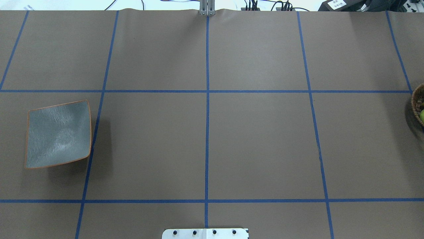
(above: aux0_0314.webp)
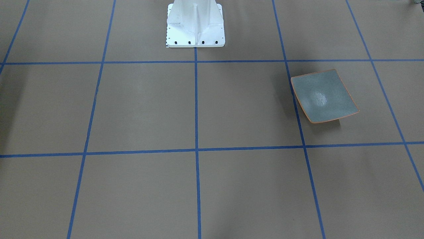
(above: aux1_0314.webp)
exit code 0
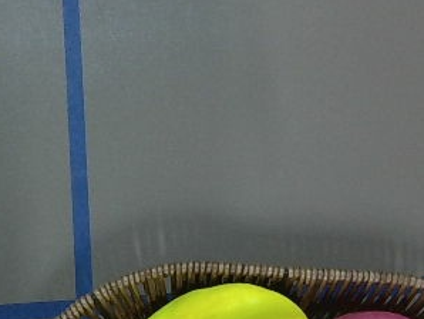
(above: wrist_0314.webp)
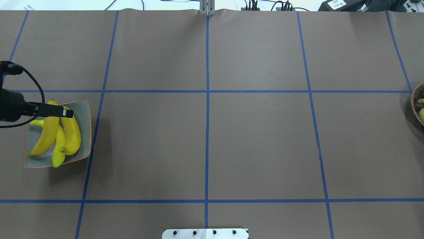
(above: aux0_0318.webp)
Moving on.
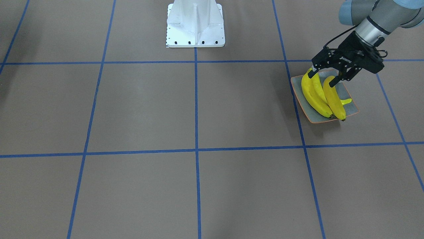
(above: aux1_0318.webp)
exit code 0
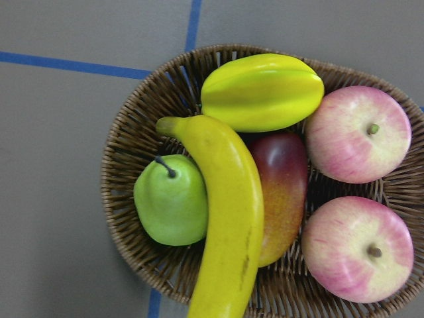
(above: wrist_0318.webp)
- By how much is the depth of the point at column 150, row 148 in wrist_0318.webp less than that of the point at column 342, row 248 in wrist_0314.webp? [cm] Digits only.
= 14.3
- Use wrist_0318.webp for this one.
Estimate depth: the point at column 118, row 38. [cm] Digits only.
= 30.8
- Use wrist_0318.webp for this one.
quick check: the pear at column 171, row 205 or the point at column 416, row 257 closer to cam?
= pear at column 171, row 205
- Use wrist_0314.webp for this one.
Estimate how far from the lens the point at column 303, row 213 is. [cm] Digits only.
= 40.4
